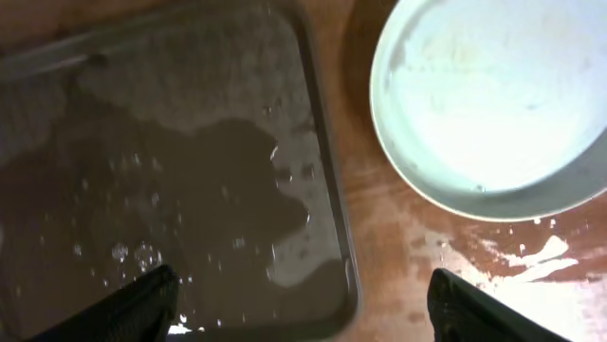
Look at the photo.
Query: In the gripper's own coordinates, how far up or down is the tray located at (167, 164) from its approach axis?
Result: 4.1 centimetres down
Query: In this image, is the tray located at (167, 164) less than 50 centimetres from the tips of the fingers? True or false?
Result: true
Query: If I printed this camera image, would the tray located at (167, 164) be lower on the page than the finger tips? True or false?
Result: false
